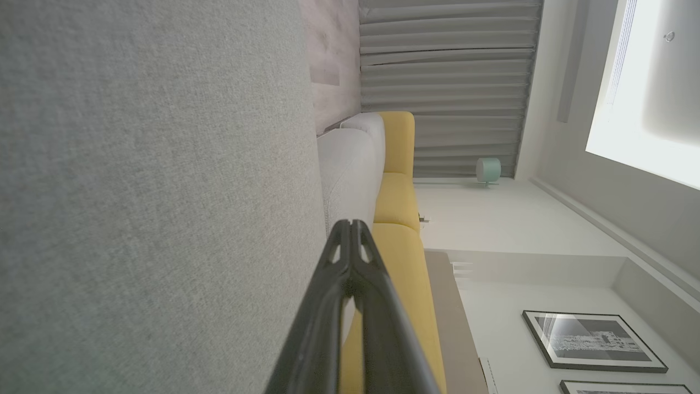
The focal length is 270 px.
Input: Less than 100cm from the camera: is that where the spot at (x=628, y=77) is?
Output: no
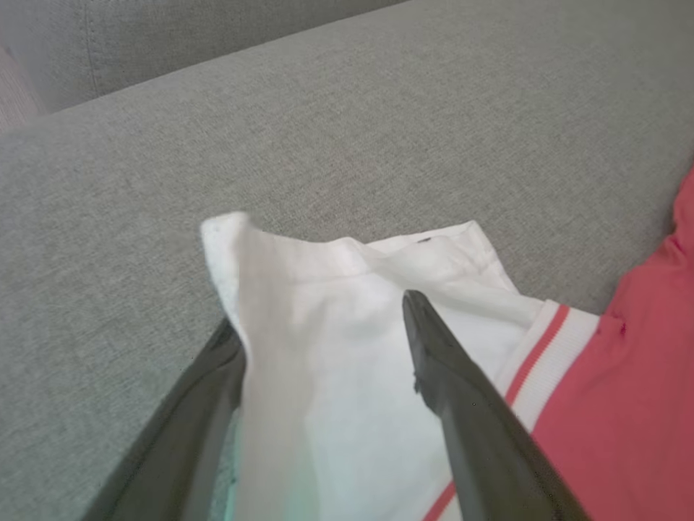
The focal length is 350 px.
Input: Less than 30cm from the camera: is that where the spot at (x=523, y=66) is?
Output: yes
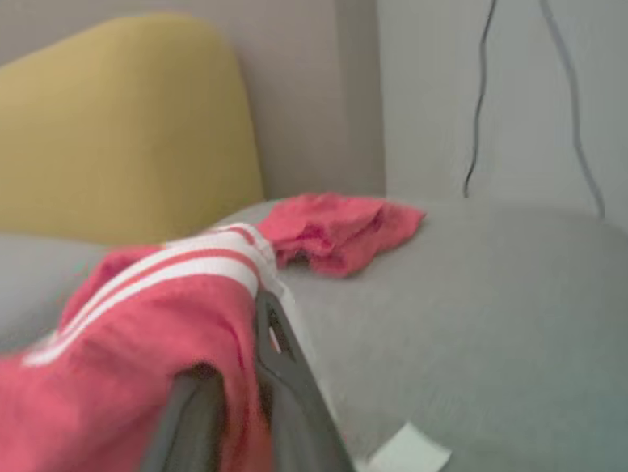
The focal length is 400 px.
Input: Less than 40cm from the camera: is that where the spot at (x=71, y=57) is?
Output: no
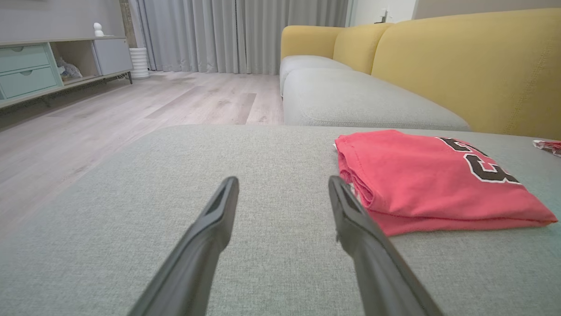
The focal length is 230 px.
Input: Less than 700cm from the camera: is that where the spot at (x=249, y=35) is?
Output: yes
